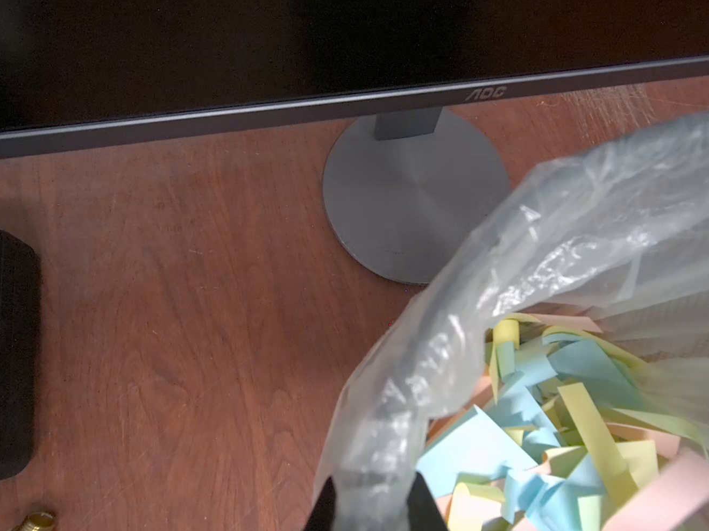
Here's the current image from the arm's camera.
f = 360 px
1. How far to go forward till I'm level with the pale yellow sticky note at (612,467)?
0.048 metres
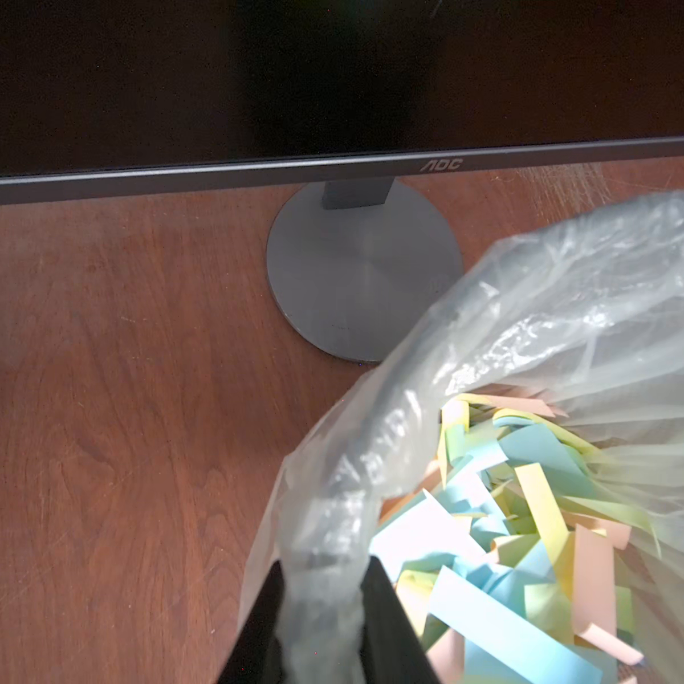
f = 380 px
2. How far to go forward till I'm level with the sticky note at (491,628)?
0.036 metres
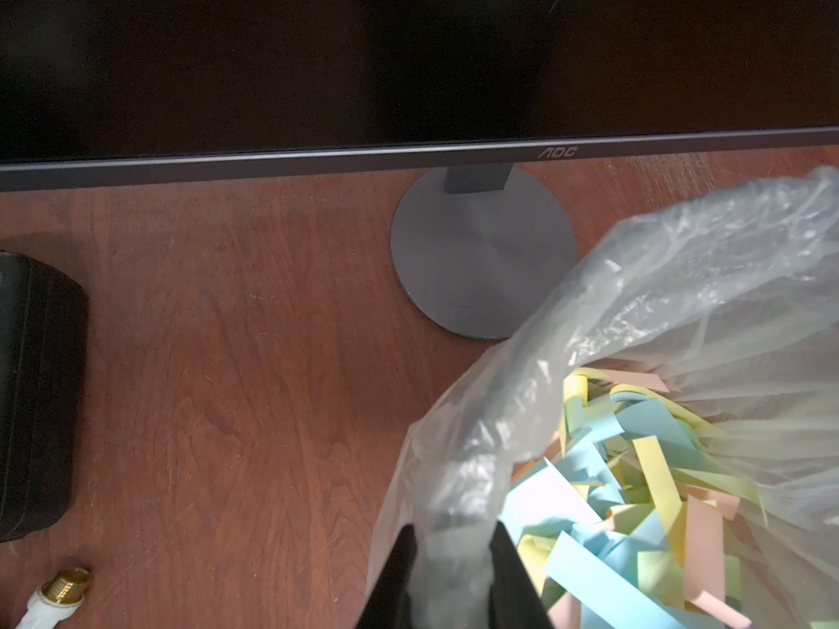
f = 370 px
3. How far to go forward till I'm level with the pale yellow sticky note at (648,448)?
0.081 metres
